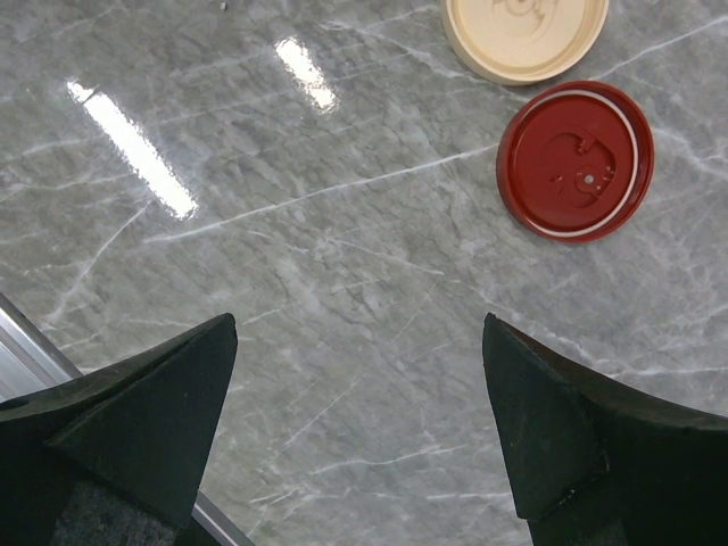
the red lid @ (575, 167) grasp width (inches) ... 4.7
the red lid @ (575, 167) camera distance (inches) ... 13.5
